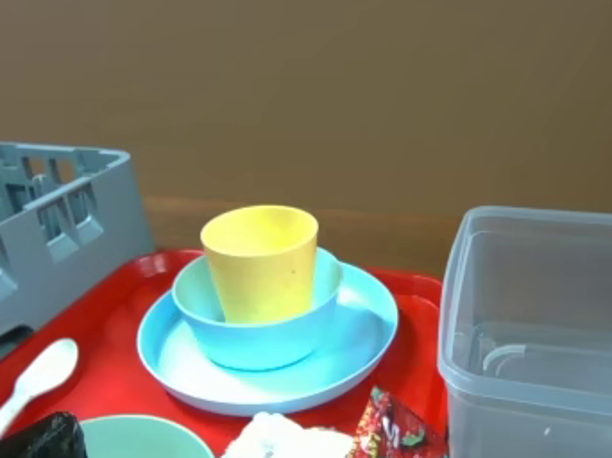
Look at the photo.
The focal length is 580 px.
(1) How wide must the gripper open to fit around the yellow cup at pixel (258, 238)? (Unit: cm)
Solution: 6.5
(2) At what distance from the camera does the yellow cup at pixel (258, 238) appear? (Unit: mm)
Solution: 398
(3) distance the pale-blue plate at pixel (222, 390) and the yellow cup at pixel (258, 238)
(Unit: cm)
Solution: 10.2
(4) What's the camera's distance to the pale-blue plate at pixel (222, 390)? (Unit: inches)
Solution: 14.7
